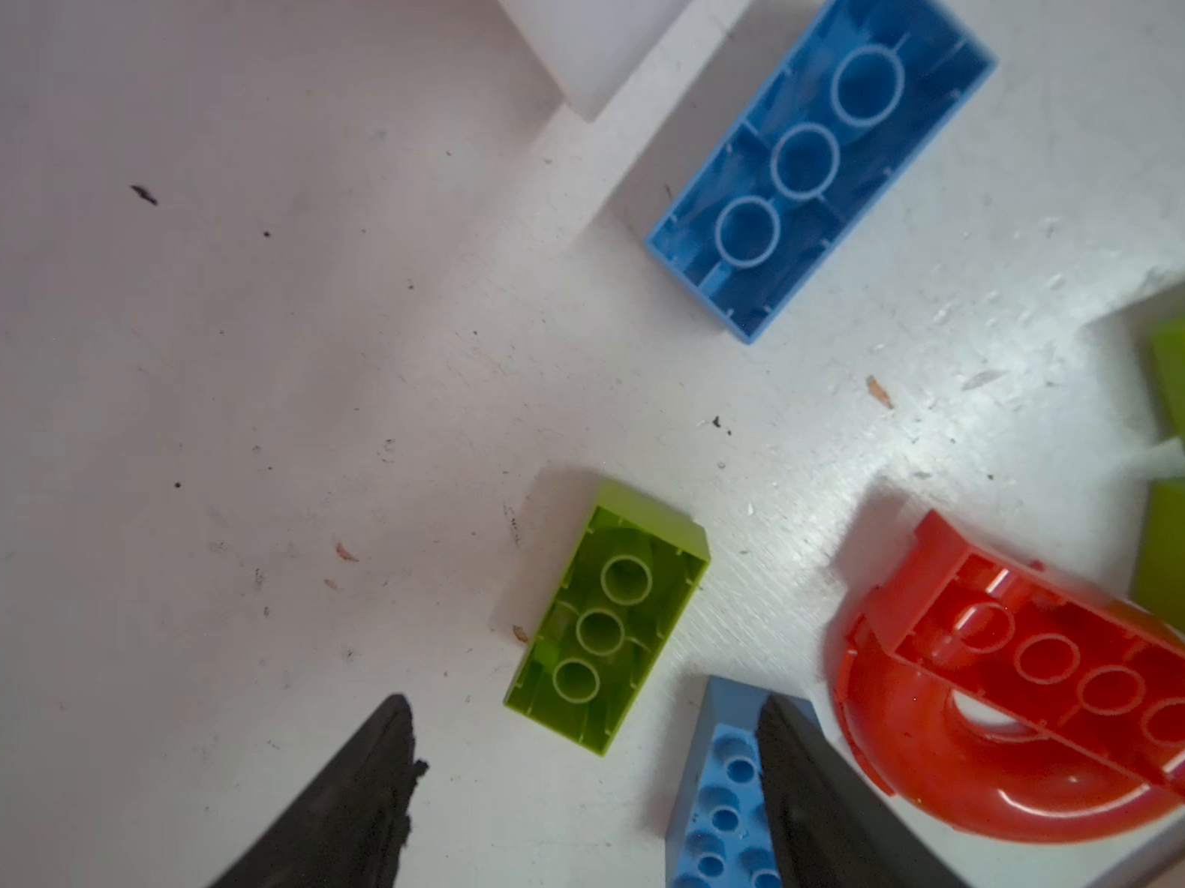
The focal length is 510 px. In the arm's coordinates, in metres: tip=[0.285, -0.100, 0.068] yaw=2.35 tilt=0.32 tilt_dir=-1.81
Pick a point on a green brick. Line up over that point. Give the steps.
Green brick: at (639, 557)
Going straight down, the gripper lands at: (607, 617)
Error right in the picture ≈ 0.008 m
Error up in the picture ≈ 0.016 m
Picture right, in the arm's axes = (cos(yaw), sin(yaw)) = (cos(2.35), sin(2.35)) = (-0.703, 0.711)
Picture up, in the arm's axes = (-sin(yaw), cos(yaw)) = (-0.711, -0.703)
Move = error right × picture right + error up × picture up = 0.008 × (-0.703, 0.711) + 0.016 × (-0.711, -0.703) = (-0.017, -0.006) m
New position = tip + move = (0.285, -0.100) + (-0.017, -0.006) = (0.268, -0.106) m
Distance to move = √((-0.017)² + (-0.006)²) = 0.018 m
Lined up to begin with (within 0.02 m)? 0.018 < 0.02, so yes
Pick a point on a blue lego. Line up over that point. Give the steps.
Blue lego: at (884, 67)
Going straight down, the gripper lands at: (607, 617)
Error right in the picture ≈ 0.055 m
Error up in the picture ≈ 0.116 m
Picture right, in the arm's axes = (cos(yaw), sin(yaw)) = (cos(2.35), sin(2.35)) = (-0.703, 0.711)
Picture up, in the arm's axes = (-sin(yaw), cos(yaw)) = (-0.711, -0.703)
Move = error right × picture right + error up × picture up = 0.055 × (-0.703, 0.711) + 0.116 × (-0.711, -0.703) = (-0.121, -0.042) m
New position = tip + move = (0.285, -0.100) + (-0.121, -0.042) = (0.164, -0.142) m
Distance to move = √((-0.121)² + (-0.042)²) = 0.128 m
Lined up to begin with (within 0.02 m)? 0.128 ≥ 0.02, so no
